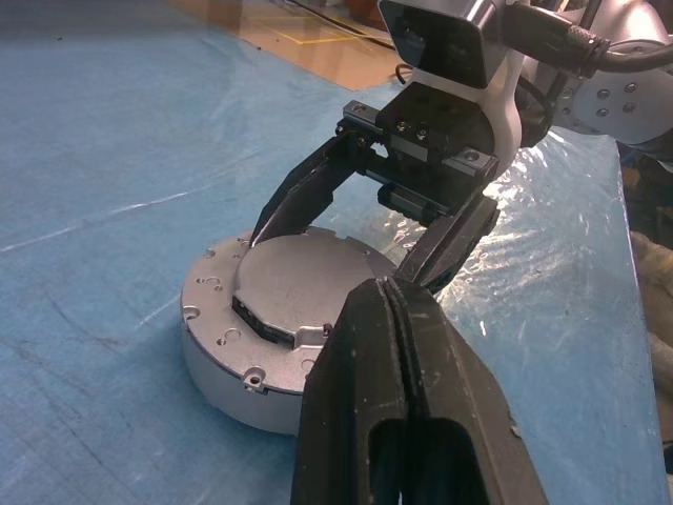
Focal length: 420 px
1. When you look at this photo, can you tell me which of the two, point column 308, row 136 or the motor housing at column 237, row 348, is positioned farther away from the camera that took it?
It would be point column 308, row 136.
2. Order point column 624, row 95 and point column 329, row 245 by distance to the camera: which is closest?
The nearer one is point column 329, row 245.
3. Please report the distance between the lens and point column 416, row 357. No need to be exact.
0.07 metres from the camera.
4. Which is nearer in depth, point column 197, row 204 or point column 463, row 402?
point column 463, row 402
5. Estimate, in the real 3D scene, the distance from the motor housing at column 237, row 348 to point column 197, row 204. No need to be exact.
Roughly 0.13 metres in a straight line.
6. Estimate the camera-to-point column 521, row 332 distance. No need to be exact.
Around 0.24 metres.
